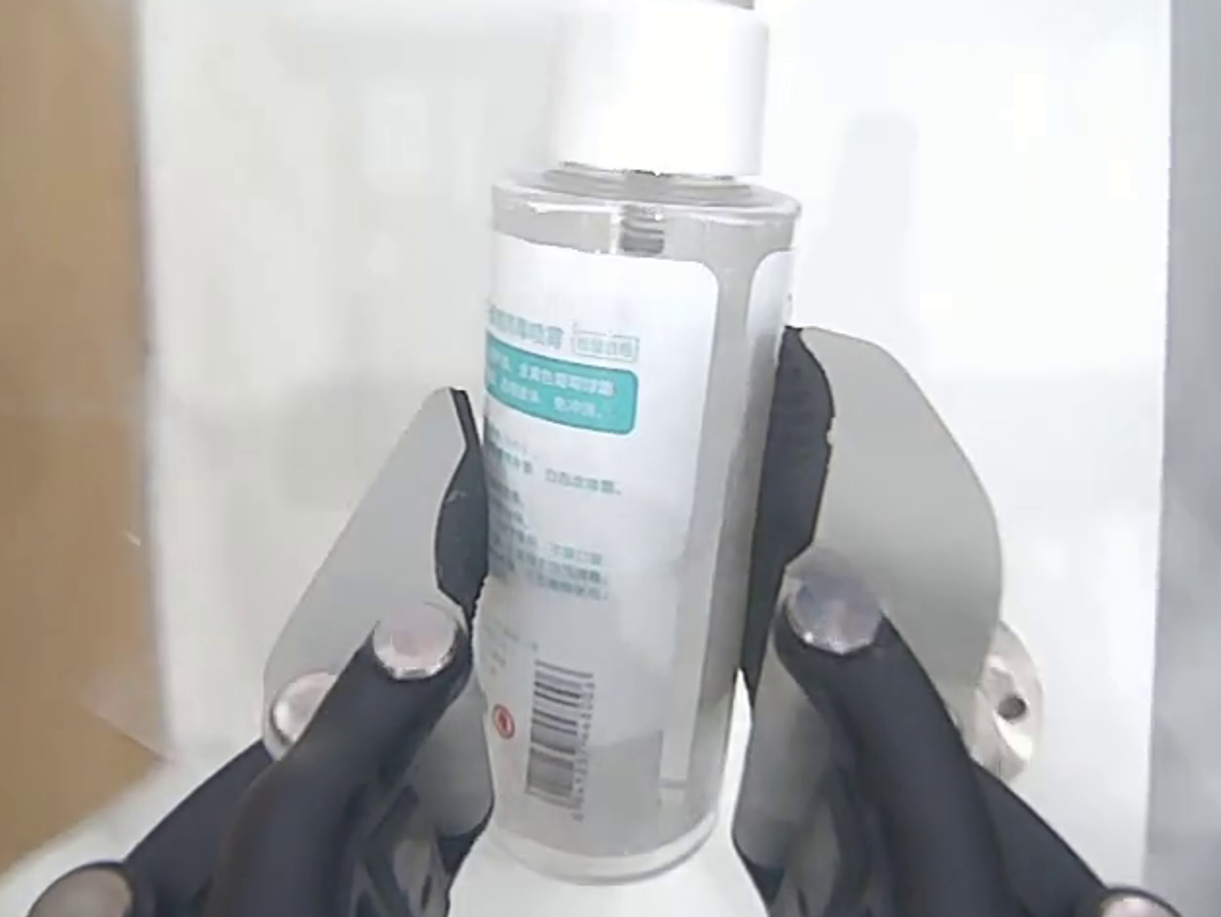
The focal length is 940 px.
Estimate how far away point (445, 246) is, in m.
0.251
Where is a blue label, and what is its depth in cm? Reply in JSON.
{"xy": [580, 395], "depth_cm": 10.5}
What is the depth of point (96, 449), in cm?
24.8
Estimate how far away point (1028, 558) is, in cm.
22.7
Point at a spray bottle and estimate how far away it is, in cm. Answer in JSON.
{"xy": [640, 274], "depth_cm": 10.0}
